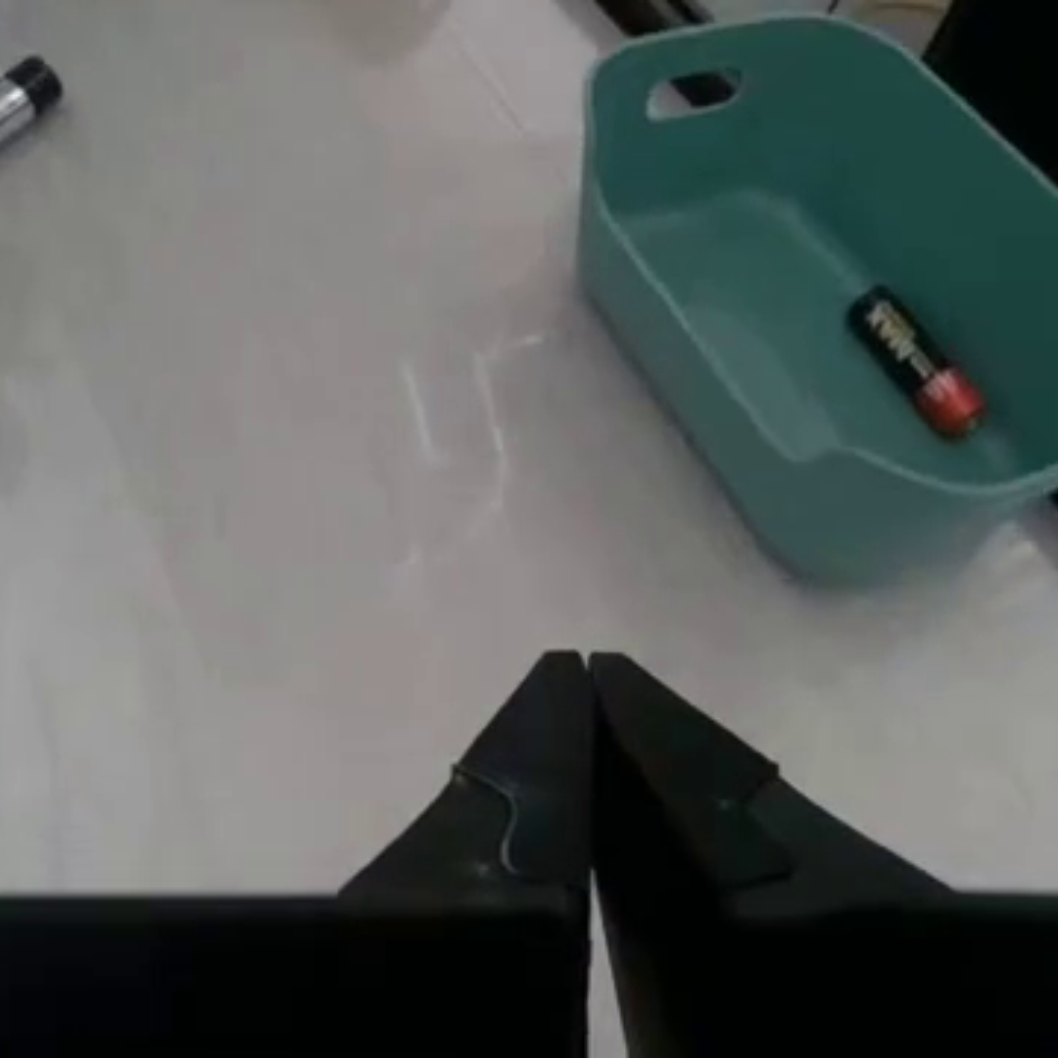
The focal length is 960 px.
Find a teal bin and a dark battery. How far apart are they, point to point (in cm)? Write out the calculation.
Teal bin: at (836, 186), depth ≈ 29.0 cm
Dark battery: at (880, 321), depth ≈ 27.3 cm
Difference in the image plane ≈ 4.6 cm
Depth difference = 29.0 - 27.3 = 1.7 cm
Distance = √(difference in the image plane² + depth difference²) = √(4.6² + 1.7²) = 4.9 cm
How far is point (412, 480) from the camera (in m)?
0.24
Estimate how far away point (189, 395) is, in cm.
24.8
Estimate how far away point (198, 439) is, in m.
0.24
